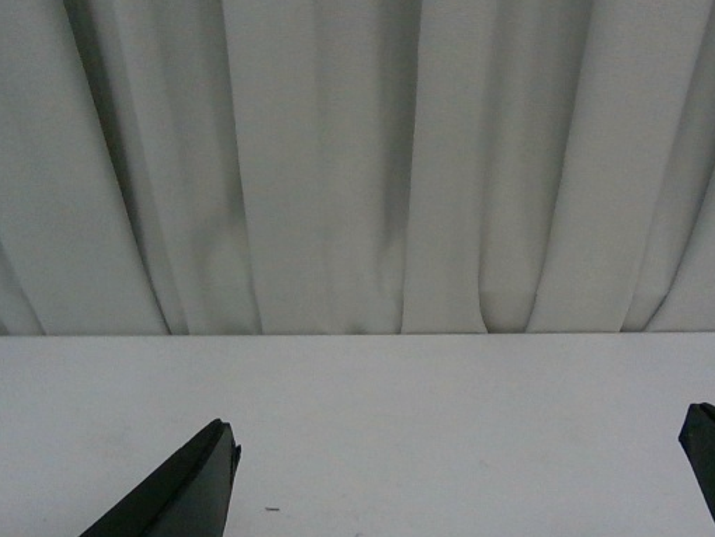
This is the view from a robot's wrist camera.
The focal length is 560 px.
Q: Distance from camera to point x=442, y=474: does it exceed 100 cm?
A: No.
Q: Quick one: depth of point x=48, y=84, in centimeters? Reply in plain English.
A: Point x=48, y=84 has a depth from the camera of 43.8 cm.
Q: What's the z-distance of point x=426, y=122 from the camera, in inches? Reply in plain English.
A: Point x=426, y=122 is at a depth of 17.0 in.
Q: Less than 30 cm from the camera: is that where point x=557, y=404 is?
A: No.
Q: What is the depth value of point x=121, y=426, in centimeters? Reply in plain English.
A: Seen from the camera, point x=121, y=426 lies at a depth of 47.5 cm.
